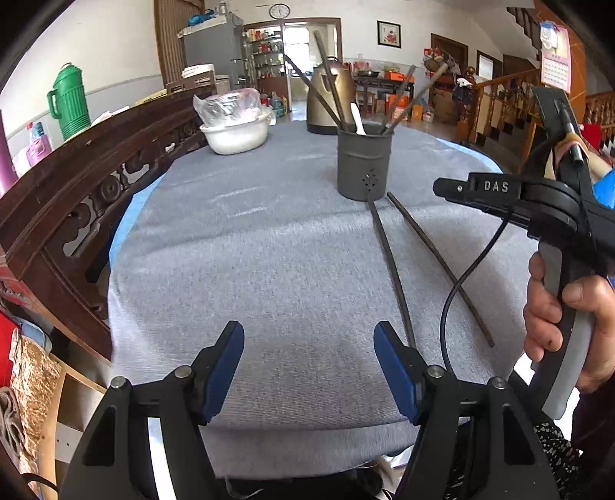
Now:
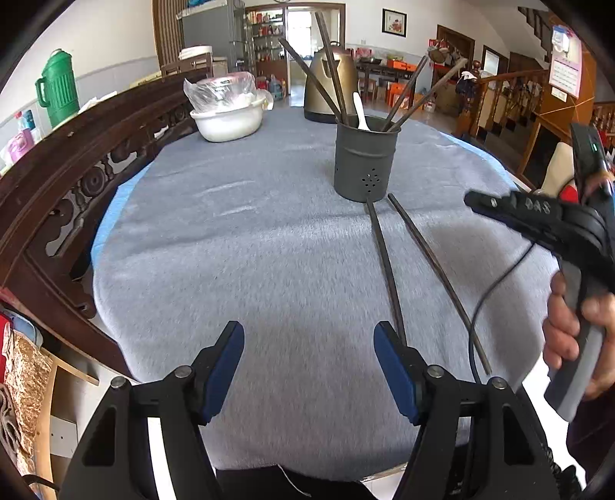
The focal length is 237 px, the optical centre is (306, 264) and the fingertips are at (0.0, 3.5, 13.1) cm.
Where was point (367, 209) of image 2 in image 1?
[368, 206]
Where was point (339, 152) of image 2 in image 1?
[341, 157]
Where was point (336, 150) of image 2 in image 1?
[338, 156]
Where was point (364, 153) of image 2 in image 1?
[363, 155]
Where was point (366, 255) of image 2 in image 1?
[368, 244]
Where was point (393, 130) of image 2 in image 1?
[388, 134]
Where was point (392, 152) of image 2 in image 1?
[388, 153]
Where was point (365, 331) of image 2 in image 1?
[371, 308]
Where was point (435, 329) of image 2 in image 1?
[435, 304]
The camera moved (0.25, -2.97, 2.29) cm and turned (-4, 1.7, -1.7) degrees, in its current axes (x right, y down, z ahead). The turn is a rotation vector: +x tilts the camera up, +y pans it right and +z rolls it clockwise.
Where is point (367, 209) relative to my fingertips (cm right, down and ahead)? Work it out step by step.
Match in image 1: (368, 206)
Lens distortion: small
With the camera's turn undone = (368, 206) rotated by (4, -1.7, 1.7) degrees = (364, 190)
Parallax in y = 190 - 209 = -19 px
Pixels from centre = 190 - 264 = -74 px
Depth = (focal length * move down - pixels from centre * move ahead) / parallax = (237 * (-2.97) - (-74) * 2.29) / (-19) = (-703.89 - (-169.46)) / (-19) = -534.43 / (-19) = 28.1 cm
Right of the camera: about 7.5 cm
Down from the camera: about -6.8 cm
Offset = (right, down, depth) - fingertips = (7.5, -6.8, 28.1) - (0.0, 3.5, 13.1) = (7.5, -10.3, 15.0) cm
Between the fingers? no
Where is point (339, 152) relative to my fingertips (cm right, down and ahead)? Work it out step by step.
Match in image 1: (341, 157)
Lens distortion: too large to triangulate
Depth: about 26.8 cm
Right of the camera: about 4.1 cm
Down from the camera: about -13.8 cm
Offset = (right, down, depth) - fingertips = (4.1, -13.8, 26.8) - (0.0, 3.5, 13.1) = (4.1, -17.3, 13.7) cm
Between the fingers? no
